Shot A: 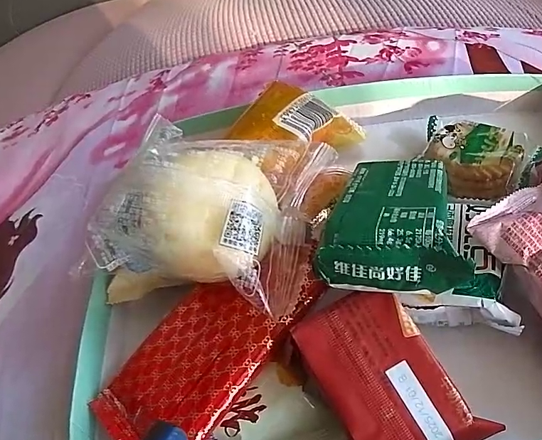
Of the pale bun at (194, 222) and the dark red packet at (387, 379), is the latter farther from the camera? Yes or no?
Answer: No
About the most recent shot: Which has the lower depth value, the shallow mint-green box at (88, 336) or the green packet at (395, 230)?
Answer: That's the green packet.
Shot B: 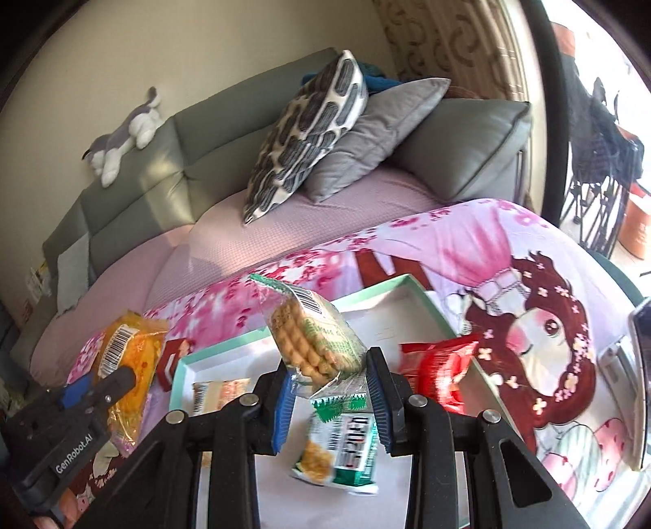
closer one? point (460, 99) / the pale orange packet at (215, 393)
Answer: I'd say the pale orange packet at (215, 393).
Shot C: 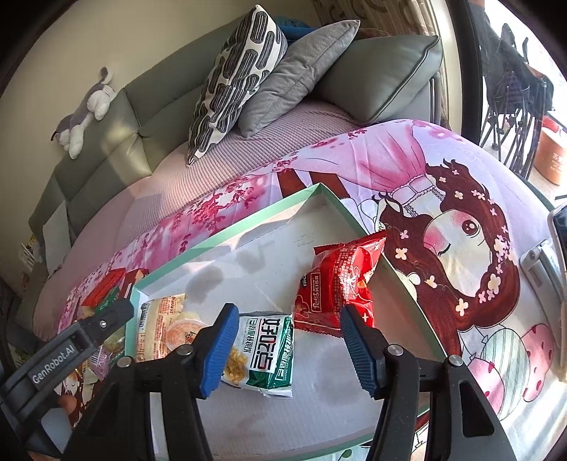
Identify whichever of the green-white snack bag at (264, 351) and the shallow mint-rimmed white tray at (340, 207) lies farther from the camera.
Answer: It's the shallow mint-rimmed white tray.
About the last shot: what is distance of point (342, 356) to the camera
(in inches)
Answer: I'd estimate 5.9 in.
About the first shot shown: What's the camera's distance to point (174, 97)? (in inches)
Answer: I'd estimate 15.5 in.
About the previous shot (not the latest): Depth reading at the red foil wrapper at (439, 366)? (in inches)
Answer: It's 6.1 in away.
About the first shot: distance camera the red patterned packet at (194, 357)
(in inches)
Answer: About 6.7 in.
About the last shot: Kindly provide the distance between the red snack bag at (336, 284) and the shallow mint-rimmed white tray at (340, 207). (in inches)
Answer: They're about 3.9 in apart.
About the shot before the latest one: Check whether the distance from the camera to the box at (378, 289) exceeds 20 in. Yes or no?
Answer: No
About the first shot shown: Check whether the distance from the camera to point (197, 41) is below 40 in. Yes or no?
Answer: Yes
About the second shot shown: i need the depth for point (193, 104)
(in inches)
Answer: I'd estimate 32.4 in.
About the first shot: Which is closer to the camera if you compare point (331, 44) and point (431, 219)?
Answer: Point (431, 219), by the look of it.
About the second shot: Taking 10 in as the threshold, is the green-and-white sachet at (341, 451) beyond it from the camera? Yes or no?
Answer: No
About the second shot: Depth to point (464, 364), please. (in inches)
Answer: It's 6.4 in away.
